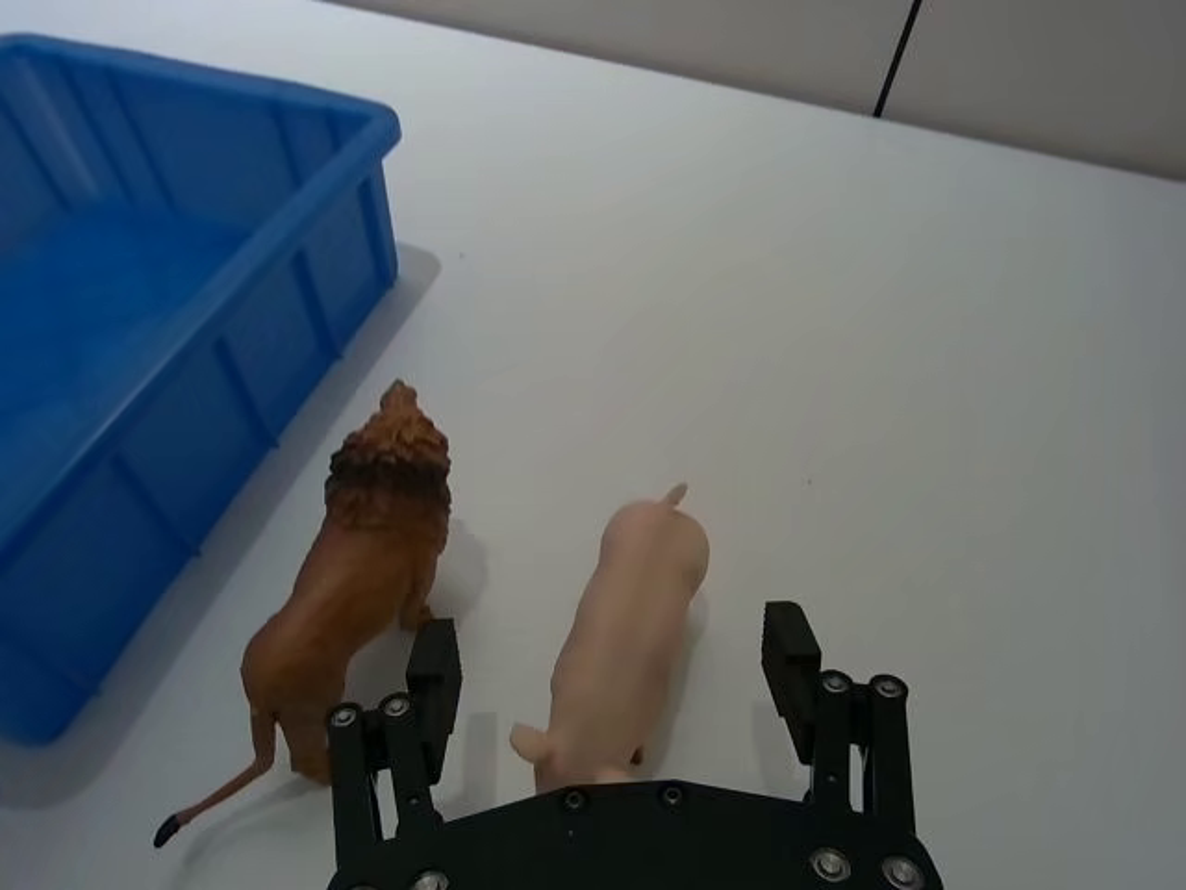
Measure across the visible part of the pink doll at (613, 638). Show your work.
Physical size ≈ 3.1 cm
Edges: (573, 620), (679, 669)
Size in pixels = sqrt((679 - 573)^2 + (669 - 620)^2) = 117 px
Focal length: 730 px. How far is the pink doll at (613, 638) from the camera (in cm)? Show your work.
Distance from the camera = focal length * physical size / size in pixels = 730 * 3.1 / 117 = 19.3 cm
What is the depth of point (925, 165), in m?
0.402
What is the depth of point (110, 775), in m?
0.191
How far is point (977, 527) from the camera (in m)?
0.254
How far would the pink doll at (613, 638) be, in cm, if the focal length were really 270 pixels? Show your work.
Distance from the camera = focal length * physical size / size in pixels = 270 * 3.1 / 117 = 7.2 cm
